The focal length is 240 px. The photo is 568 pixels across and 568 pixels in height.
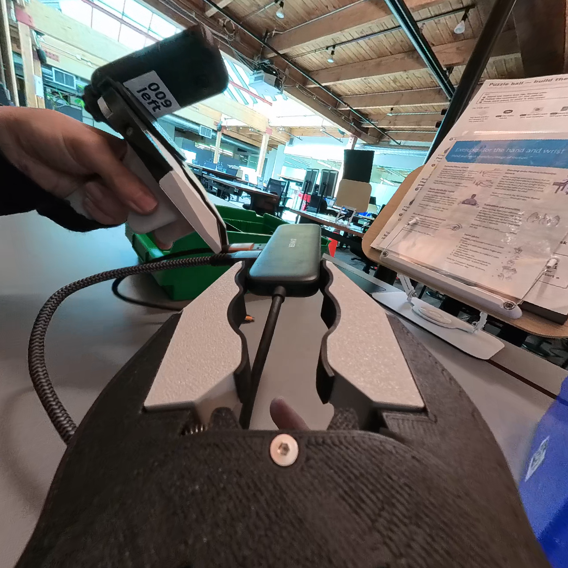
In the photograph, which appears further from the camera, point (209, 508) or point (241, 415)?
point (241, 415)

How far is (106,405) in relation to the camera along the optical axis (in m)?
0.061

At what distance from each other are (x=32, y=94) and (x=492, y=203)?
23.293ft

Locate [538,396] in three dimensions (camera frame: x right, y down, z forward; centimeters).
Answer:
(35.3, 15.6, 33.0)

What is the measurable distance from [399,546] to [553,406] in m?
0.337

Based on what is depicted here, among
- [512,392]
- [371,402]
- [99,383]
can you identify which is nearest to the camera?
[371,402]

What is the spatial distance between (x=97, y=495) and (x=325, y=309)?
0.287 ft

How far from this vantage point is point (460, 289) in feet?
1.171

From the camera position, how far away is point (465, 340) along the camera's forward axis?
0.435m

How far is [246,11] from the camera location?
4.078 metres

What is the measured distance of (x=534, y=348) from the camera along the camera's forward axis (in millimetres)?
2508

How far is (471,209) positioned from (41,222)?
0.766 meters

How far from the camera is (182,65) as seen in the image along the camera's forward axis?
0.193 metres

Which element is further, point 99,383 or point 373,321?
point 99,383

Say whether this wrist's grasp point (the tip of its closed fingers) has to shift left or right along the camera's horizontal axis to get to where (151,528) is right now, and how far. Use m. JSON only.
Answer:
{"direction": "left", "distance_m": 0.022}

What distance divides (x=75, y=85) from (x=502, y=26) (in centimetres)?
734.3

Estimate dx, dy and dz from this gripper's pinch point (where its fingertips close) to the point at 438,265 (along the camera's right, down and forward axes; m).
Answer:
(0.255, -0.016, 0.240)

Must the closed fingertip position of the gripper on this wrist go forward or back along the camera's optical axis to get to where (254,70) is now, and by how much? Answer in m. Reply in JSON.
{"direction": "forward", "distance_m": 4.628}

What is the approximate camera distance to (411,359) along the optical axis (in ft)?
0.242

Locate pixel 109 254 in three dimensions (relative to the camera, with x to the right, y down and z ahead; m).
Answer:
(-0.284, -0.048, 0.388)

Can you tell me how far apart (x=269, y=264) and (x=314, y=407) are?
5.88 inches

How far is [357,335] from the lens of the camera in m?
0.082

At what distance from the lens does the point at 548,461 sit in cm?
14.4

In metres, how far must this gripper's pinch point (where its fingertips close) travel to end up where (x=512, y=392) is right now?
0.388

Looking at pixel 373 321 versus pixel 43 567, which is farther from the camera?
pixel 373 321

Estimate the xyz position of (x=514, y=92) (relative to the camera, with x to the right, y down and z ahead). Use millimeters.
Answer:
(446, -371, 461)

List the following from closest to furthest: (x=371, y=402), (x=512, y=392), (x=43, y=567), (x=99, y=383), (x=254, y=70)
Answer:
(x=43, y=567), (x=371, y=402), (x=99, y=383), (x=512, y=392), (x=254, y=70)
